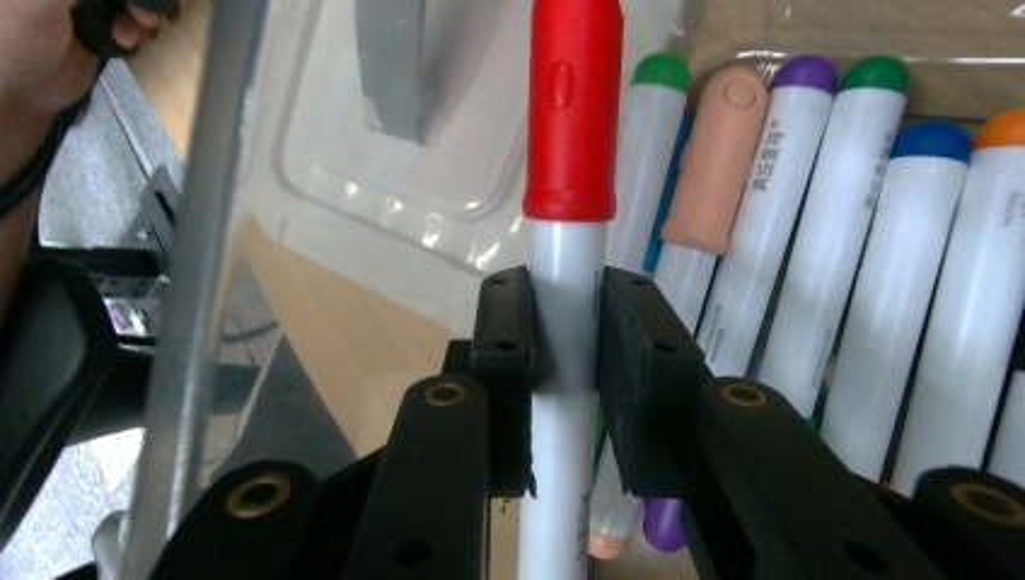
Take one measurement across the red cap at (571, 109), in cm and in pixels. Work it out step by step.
Actual size ≈ 1.5 cm
Endpoints: (531, 108), (618, 112)
Size in pixels = √((618 − 531)² + (112 − 108)²) = 87 px
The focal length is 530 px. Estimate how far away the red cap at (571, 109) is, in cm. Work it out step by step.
Depth = focal length × actual size ÷ size in pixels = 530 × 1.5 ÷ 87 = 9.1 cm
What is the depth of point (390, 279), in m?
0.20
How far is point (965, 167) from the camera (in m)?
0.12
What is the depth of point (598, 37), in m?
0.09
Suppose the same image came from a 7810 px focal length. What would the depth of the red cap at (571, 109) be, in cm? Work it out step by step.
Depth = focal length × actual size ÷ size in pixels = 7810 × 1.5 ÷ 87 = 134.7 cm
